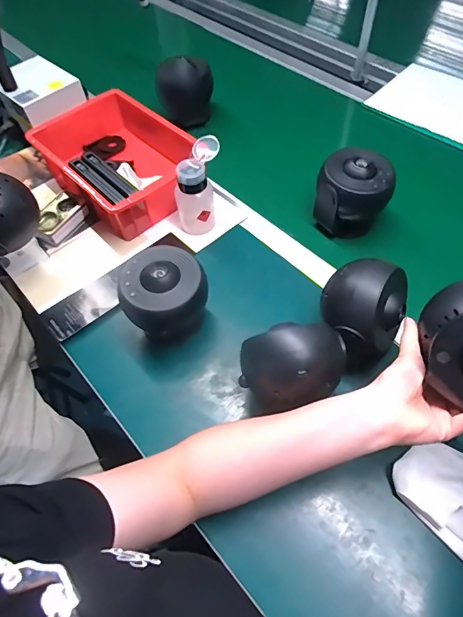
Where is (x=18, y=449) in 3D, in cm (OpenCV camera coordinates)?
(-31.4, 20.9, 59.5)

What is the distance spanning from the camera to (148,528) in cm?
34.4

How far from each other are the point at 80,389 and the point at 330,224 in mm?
922

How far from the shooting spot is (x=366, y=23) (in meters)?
0.851

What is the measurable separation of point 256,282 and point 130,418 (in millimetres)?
271

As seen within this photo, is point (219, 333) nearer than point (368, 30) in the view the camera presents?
Yes

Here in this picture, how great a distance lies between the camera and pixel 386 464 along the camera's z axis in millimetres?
468

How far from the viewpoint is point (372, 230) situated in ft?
3.023

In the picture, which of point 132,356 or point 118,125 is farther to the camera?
point 118,125

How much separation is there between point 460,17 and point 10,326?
1225 millimetres

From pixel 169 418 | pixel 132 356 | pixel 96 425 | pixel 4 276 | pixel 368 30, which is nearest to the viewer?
pixel 169 418

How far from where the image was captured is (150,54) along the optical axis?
1160 millimetres

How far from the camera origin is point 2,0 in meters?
0.639

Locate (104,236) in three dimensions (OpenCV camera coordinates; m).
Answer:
(-0.221, -0.125, 0.697)

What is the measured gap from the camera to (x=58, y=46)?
2.906 ft

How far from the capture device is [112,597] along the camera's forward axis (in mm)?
237

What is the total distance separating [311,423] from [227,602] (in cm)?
16.1

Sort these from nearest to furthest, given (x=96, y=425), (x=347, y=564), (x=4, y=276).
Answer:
1. (x=347, y=564)
2. (x=4, y=276)
3. (x=96, y=425)

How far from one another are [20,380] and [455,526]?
2.052 ft

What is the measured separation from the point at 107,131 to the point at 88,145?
0.047m

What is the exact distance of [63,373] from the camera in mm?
1171

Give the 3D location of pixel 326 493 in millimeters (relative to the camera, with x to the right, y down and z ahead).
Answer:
(109, 211, 459)

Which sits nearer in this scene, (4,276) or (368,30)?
(4,276)
